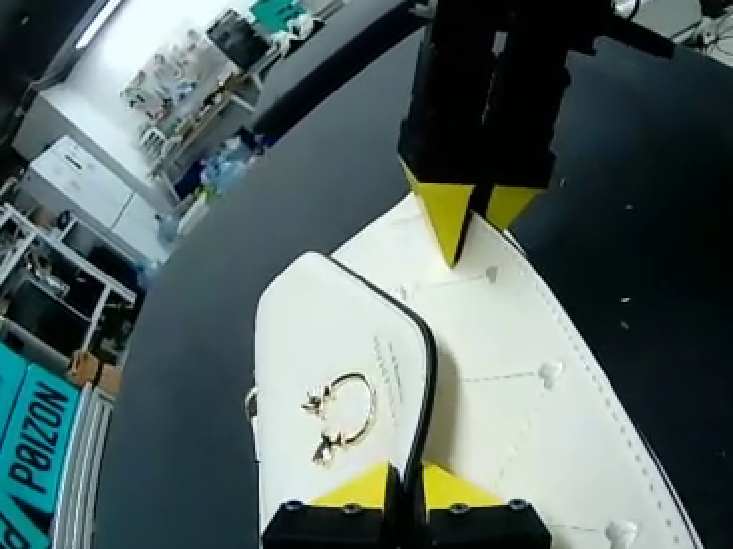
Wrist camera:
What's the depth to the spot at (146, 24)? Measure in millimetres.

Its depth is about 4043 mm.

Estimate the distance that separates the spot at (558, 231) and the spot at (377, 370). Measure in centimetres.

Looks like 10.8 cm.

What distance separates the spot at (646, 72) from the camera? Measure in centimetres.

The camera is 20.3 cm from the spot at (646, 72).

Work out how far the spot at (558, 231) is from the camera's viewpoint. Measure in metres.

About 0.183 m.

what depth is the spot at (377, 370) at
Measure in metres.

Around 0.149 m.

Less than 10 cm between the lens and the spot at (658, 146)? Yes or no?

No.

